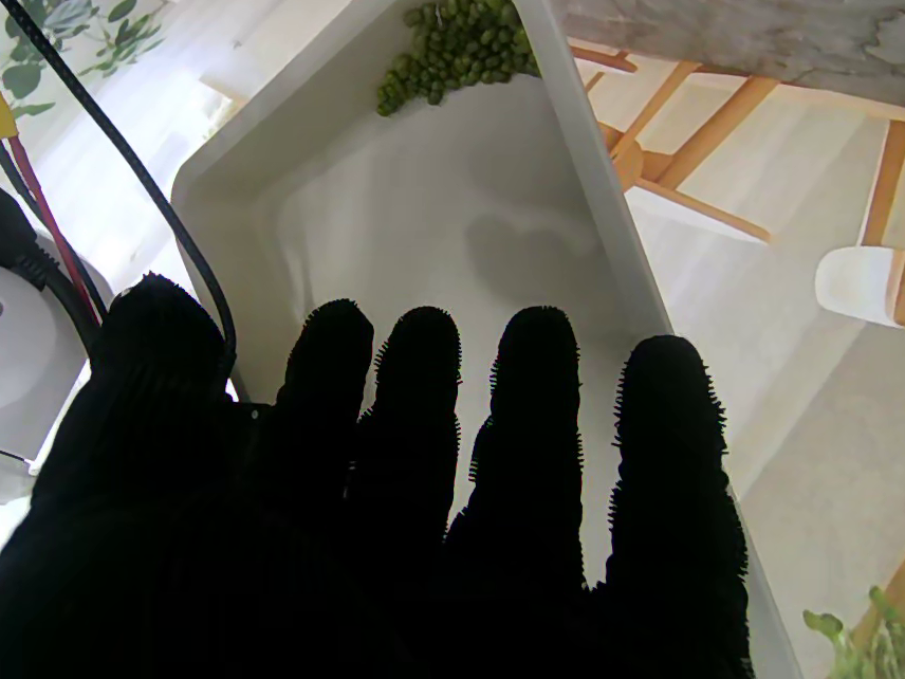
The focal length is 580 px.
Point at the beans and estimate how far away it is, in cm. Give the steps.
Position in the image: (459, 43)
Edges: (435, 1), (458, 90)
Span in the image = sqrt((458 - 435)^2 + (90 - 1)^2) = 92 px
Physical span: about 3.0 cm
Distance = focal length * physical span / span in the image = 580 * 3.0 / 92 = 18.9 cm
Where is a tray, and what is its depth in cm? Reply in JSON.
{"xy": [459, 213], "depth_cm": 22.2}
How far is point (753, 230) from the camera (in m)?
0.37
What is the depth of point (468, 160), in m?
0.21
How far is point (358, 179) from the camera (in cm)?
25.6
